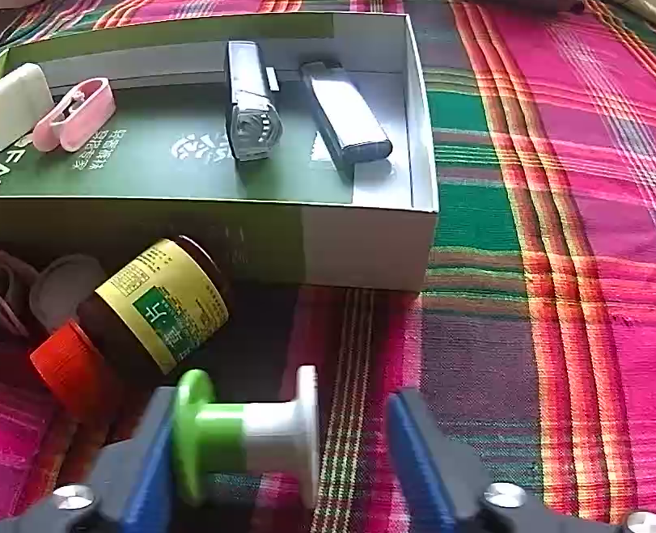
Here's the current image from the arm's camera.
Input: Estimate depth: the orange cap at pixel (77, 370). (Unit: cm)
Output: Close to 11.2 centimeters.
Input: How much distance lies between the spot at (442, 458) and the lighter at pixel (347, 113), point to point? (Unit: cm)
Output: It's about 15.7 centimeters.
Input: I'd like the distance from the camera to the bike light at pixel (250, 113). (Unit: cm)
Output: I'd estimate 18.4 centimeters.
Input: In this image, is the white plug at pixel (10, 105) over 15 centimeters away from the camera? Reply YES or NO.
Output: YES.
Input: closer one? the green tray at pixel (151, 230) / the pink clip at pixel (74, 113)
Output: The nearer one is the green tray.
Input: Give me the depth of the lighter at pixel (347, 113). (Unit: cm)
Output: Its depth is about 20.5 centimeters.
